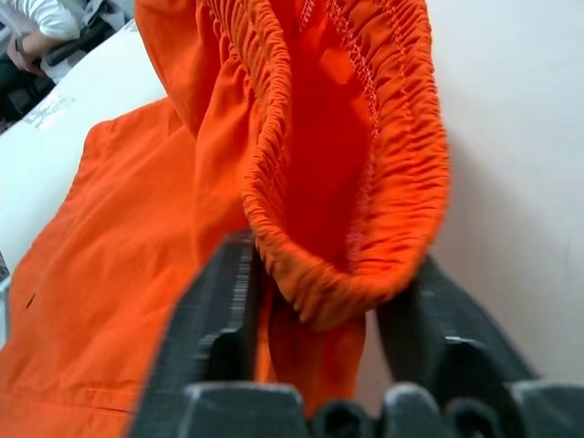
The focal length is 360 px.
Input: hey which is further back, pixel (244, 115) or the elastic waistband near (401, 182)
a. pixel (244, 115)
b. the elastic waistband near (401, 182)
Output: a
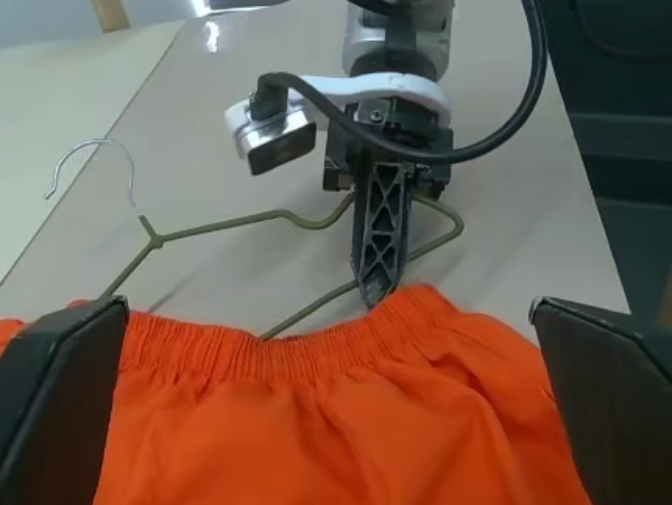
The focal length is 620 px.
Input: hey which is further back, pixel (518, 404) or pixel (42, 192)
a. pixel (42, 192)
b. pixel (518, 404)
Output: a
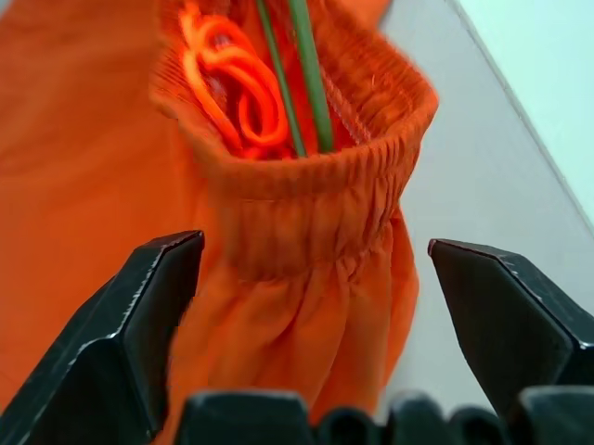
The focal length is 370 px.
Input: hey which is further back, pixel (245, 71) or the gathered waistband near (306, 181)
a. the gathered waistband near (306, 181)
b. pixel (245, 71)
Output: b
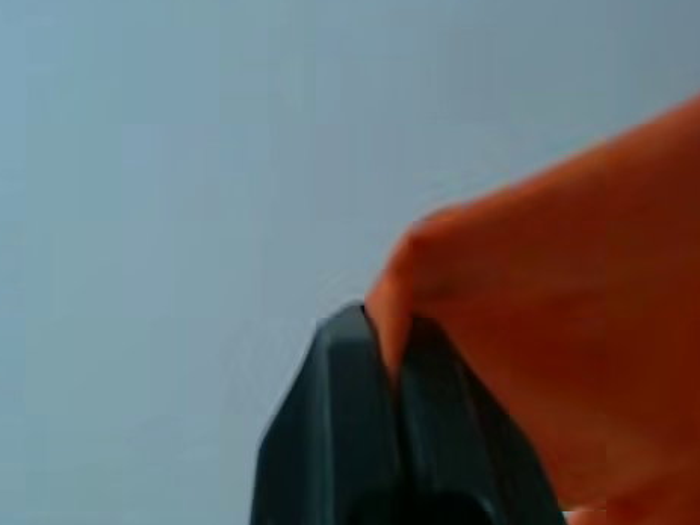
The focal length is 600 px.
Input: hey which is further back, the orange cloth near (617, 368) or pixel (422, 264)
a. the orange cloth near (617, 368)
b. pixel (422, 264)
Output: a
